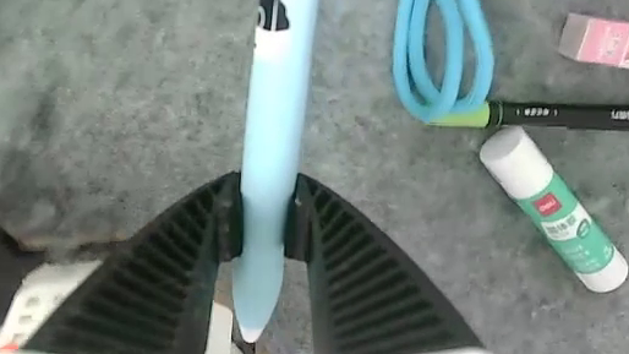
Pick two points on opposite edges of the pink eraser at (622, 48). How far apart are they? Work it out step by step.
Actual span ≈ 1.7 cm
Edge pixels: (620, 67), (627, 22)
Span in pixels = √((627 - 620)² + (67 - 22)²) = 46 px
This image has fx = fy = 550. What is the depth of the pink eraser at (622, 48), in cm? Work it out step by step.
Depth = focal length × actual span / span in pixels = 550 × 1.7 / 46 = 20.3 cm
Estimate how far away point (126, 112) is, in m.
0.214
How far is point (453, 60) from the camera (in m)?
0.200
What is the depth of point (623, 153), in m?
0.235
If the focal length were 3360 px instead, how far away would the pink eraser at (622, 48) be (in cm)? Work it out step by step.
Depth = focal length × actual span / span in pixels = 3360 × 1.7 / 46 = 124.2 cm
